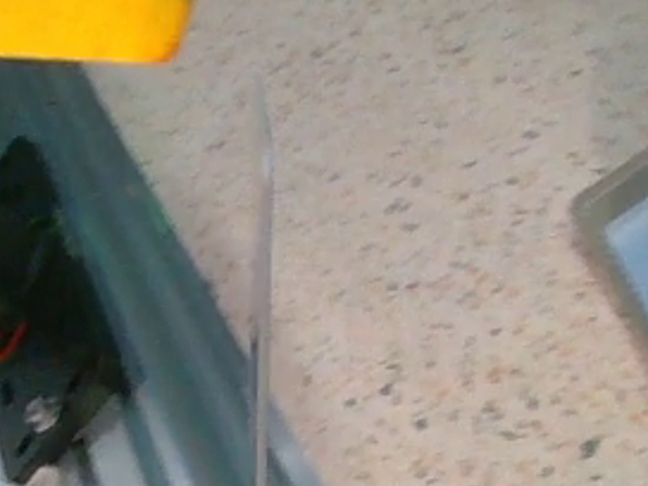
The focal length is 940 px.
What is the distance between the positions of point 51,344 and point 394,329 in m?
0.172

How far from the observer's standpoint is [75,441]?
35.8 centimetres

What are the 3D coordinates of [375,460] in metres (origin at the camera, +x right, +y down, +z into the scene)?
(0.013, 0.059, 0.253)

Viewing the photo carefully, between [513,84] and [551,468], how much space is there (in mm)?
112

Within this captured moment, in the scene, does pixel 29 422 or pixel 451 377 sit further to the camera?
pixel 29 422

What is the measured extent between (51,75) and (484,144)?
32.7cm

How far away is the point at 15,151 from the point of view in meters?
0.487

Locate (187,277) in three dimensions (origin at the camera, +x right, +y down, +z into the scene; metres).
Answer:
(-0.052, 0.013, 0.349)

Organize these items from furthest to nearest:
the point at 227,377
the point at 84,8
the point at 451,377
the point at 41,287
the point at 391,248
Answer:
the point at 41,287 → the point at 227,377 → the point at 391,248 → the point at 451,377 → the point at 84,8

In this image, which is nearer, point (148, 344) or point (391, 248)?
point (391, 248)

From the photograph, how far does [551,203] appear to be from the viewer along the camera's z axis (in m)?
0.247

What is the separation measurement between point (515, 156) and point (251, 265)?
0.105 meters

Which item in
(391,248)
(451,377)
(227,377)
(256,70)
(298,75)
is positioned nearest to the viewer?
(451,377)

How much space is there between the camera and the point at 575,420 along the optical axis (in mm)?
218

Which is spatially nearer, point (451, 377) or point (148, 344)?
point (451, 377)

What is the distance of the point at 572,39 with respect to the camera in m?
0.265

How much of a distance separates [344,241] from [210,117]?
0.112 metres

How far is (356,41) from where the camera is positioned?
1.094 feet

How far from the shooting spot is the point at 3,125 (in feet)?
1.777

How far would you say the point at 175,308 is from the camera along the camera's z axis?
346 mm

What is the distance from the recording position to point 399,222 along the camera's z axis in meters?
0.282

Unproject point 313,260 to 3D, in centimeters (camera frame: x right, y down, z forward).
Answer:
(-0.4, 0.6, 30.2)

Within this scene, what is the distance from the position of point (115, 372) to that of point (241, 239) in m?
0.074
